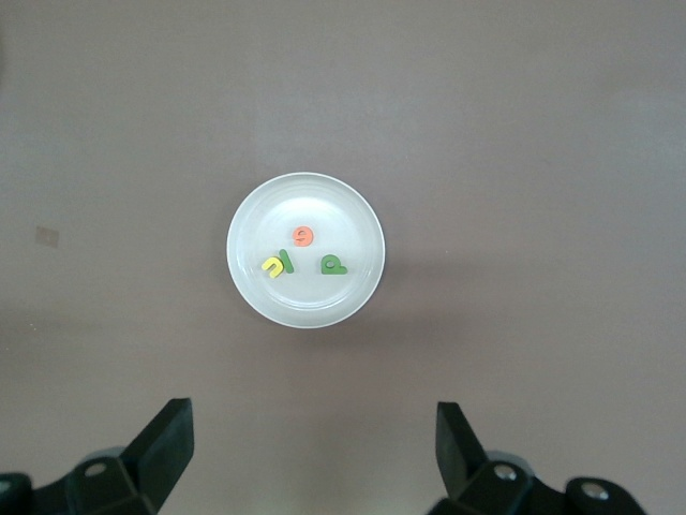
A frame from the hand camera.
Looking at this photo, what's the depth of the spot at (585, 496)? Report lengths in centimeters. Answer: 9.4
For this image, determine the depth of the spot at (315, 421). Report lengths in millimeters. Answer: 584
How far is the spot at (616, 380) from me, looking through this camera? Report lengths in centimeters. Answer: 57.2
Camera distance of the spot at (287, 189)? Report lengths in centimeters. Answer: 52.4
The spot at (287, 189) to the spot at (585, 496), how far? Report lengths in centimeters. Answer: 47.1
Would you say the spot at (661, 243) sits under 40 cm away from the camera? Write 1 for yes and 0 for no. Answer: 0
